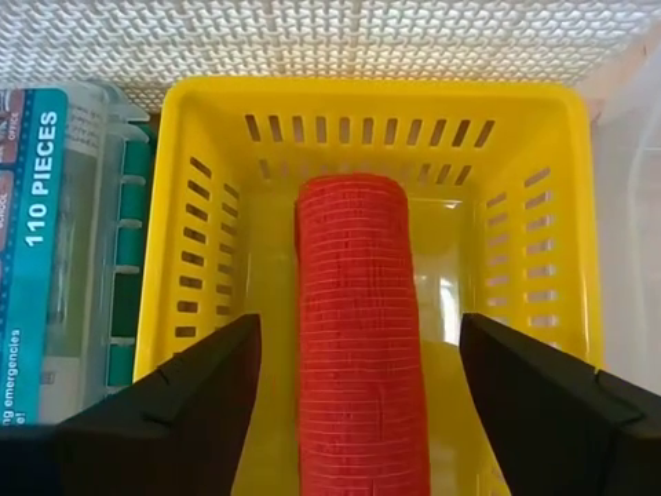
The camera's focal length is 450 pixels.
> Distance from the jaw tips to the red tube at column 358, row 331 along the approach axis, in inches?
0.5 in
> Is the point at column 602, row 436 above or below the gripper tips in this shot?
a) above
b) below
b
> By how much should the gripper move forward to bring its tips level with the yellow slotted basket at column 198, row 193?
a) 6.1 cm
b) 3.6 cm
b
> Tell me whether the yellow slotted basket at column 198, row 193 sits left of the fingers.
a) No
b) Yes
b
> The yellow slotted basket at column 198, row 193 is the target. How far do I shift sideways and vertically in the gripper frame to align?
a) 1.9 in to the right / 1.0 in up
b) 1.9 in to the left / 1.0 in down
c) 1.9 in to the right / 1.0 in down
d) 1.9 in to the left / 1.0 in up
d
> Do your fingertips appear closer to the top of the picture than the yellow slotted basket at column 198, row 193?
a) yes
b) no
b
